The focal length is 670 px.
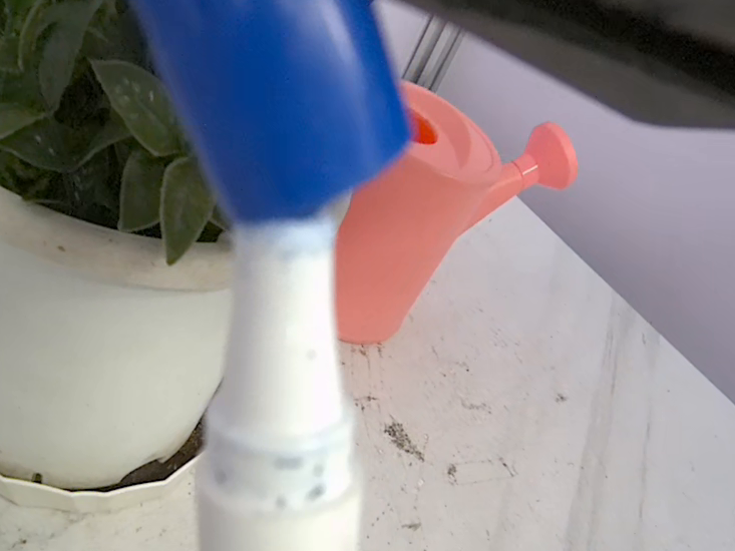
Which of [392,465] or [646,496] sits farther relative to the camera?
[646,496]

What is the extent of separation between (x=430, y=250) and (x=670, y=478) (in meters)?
0.236

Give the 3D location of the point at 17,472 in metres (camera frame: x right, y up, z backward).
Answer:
(-0.140, -0.073, -0.247)

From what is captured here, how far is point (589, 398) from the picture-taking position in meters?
0.503

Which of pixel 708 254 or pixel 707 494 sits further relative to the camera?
pixel 708 254

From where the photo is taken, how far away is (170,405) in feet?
0.810

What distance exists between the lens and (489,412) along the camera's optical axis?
440 mm

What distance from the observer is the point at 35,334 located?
0.649 feet

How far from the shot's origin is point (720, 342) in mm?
655

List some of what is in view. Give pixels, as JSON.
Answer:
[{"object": "blurred blue cap", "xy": [250, 42]}, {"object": "pen", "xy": [278, 550]}]

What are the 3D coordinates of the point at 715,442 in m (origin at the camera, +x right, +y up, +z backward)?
(0.259, -0.122, -0.541)

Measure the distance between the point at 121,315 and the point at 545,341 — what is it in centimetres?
39.9

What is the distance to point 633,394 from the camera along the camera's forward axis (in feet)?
1.761

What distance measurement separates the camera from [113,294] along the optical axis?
0.186 m

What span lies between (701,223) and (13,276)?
61.8cm

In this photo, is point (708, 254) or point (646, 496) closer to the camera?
point (646, 496)

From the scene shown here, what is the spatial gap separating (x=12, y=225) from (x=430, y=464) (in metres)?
0.274

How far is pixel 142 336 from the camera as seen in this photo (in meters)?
0.205
